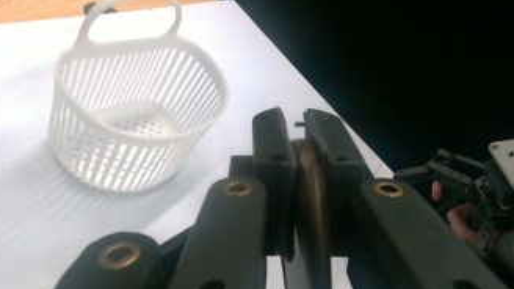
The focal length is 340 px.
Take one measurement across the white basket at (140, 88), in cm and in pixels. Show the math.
True size ≈ 14.5 cm
Edges: (72, 171), (176, 34)
Apparent size = √((176 − 72)² + (171 − 34)²) = 172 px
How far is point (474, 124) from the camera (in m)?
1.06
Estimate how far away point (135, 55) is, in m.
0.28
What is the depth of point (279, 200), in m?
0.09
